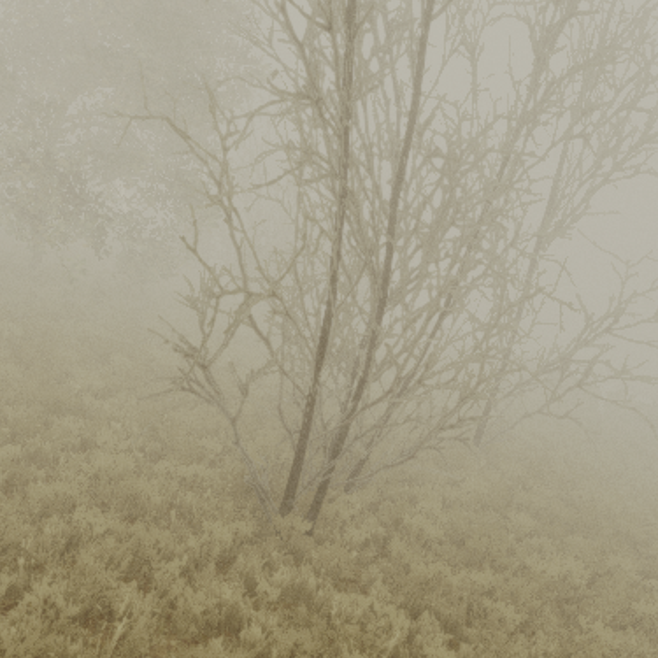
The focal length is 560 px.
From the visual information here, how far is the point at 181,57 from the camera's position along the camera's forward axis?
57.4ft

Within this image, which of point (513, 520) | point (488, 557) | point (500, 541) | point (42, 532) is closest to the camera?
point (42, 532)

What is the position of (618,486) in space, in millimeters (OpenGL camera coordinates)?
(8073, -4416, -14909)

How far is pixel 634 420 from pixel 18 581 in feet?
97.5

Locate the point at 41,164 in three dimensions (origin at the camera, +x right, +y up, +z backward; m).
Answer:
(-7.56, 4.31, -15.65)

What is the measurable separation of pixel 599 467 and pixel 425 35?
13.5 meters

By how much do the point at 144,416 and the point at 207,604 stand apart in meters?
4.58

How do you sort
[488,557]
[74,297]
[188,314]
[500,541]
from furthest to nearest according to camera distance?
[188,314]
[74,297]
[500,541]
[488,557]

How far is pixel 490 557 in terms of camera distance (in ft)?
25.9

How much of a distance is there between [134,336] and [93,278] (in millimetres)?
8000

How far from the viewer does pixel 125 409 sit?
987cm

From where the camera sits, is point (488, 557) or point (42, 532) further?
point (488, 557)

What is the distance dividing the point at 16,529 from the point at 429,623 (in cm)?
455

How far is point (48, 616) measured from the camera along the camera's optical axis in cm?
513

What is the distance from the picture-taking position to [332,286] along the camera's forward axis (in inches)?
245

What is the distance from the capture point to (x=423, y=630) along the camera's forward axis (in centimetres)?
602

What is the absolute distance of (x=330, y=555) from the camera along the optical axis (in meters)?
6.75

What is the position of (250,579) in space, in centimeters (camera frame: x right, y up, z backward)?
(-88, -288, -632)

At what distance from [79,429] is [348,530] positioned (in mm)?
4524

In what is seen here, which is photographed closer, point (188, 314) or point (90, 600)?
point (90, 600)

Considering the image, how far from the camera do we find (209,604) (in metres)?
5.46

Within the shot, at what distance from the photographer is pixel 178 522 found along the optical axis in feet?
23.6
